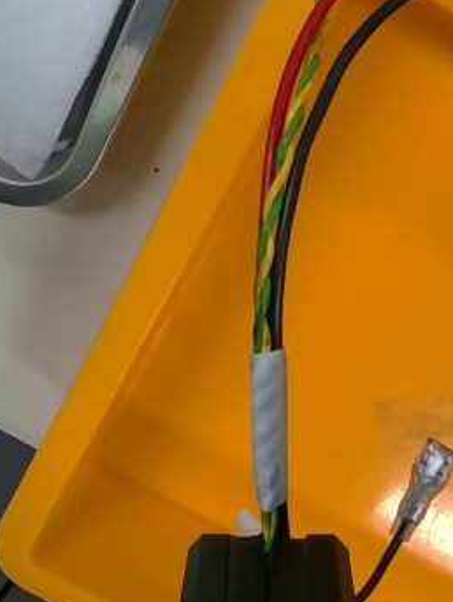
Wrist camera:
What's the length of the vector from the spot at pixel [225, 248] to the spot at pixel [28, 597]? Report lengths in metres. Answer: 1.670 m
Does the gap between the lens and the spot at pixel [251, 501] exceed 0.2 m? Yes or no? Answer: yes
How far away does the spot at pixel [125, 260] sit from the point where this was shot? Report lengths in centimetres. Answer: 31.7 cm
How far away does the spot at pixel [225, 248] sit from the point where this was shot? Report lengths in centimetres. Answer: 30.1 cm
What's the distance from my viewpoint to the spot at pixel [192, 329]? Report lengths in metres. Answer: 0.322 m
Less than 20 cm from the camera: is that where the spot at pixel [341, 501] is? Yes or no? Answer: no
